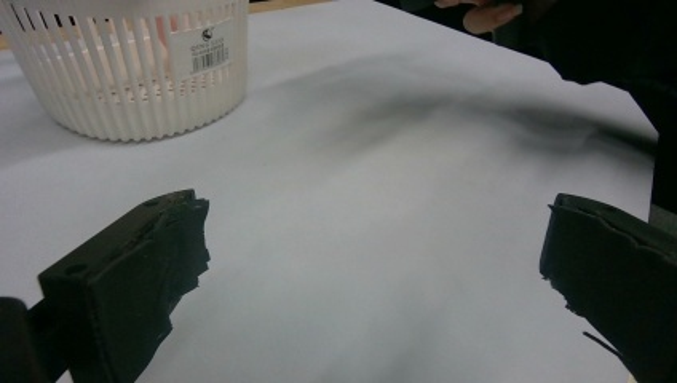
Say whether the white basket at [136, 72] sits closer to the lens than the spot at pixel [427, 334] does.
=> nope
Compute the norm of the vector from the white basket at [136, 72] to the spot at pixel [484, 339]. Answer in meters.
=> about 0.245 m
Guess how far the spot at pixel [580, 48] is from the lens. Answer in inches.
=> about 10.9 in
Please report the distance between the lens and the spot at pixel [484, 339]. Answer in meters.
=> about 0.168 m
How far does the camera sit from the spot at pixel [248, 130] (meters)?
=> about 0.269 m
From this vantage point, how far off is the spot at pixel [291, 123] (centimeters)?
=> about 28.6 cm
